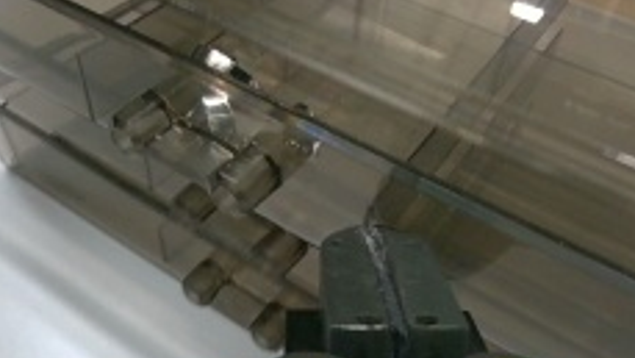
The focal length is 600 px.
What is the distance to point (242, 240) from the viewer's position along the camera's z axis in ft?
0.484

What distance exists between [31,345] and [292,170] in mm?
123

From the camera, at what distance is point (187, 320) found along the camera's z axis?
18.6cm

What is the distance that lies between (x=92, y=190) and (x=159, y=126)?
8.5cm

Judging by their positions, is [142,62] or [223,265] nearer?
[142,62]

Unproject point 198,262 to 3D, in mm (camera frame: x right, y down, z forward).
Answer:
(-35, 25, 177)

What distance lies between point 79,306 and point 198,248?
48mm

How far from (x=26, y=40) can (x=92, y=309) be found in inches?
3.28

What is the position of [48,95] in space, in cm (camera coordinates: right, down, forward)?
(-7.5, -2.3, 17.2)

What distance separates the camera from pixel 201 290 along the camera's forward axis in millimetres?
169

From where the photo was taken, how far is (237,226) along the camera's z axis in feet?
0.467

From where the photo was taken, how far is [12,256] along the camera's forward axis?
19.9 centimetres

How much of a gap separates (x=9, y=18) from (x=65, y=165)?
0.186 feet

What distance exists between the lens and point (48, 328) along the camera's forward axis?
18.1cm

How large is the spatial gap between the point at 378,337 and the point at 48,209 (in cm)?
17.3

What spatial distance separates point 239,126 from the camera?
10.2 centimetres

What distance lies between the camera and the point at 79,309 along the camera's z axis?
18.7 cm

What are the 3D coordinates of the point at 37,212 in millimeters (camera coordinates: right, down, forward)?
(-99, 12, 213)

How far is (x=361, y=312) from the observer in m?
0.078
